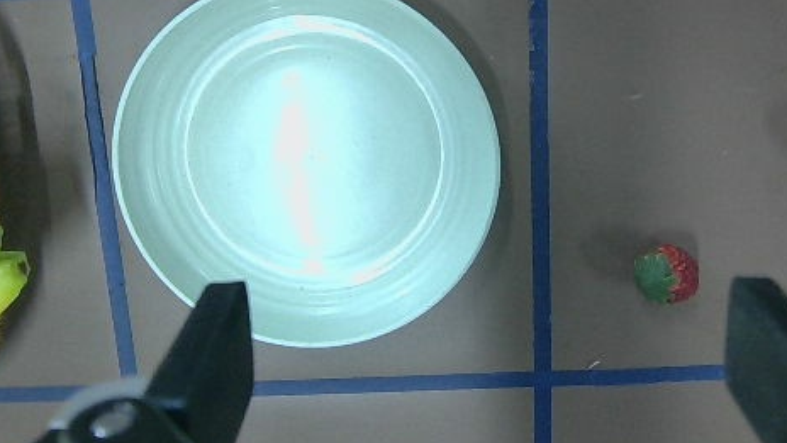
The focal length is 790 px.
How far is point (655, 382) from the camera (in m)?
0.456
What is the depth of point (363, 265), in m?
0.434
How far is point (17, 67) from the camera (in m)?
0.424
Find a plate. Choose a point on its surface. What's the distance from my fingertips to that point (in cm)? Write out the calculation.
Where the fingertips would meet: pixel (487, 296), depth ≈ 15.9 cm
Plate: pixel (306, 150), depth ≈ 42.3 cm
Ahead = object depth - fingertip depth = 42.3 - 15.9 = 26.4 cm
Right of the fingertips ≈ -7.8 cm
Down from the fingertips ≈ -1.4 cm
Straight-line distance = √(ahead² + right² + down²) = √(26.4² + (-7.8)² + (-1.4)²) = 27.6 cm
